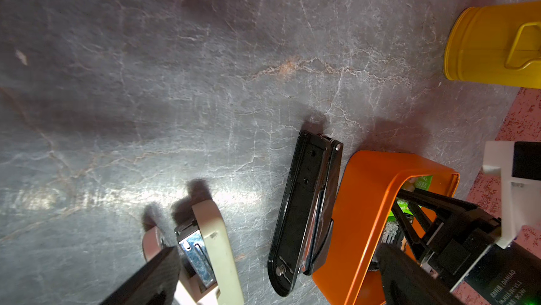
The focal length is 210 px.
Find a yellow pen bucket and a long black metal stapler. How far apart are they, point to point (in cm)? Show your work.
Yellow pen bucket: at (514, 44), depth ≈ 22.7 cm
Long black metal stapler: at (299, 250), depth ≈ 19.5 cm
Gap across the image ≈ 30.6 cm
Depth gap = 22.7 - 19.5 = 3.2 cm
Straight-line distance = √(gap across the image² + depth gap²) = √(30.6² + 3.2²) = 30.8 cm
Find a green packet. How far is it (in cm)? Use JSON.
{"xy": [423, 182], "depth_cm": 30.1}
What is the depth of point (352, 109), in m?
0.222
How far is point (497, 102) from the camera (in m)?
0.488
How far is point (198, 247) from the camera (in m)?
0.144
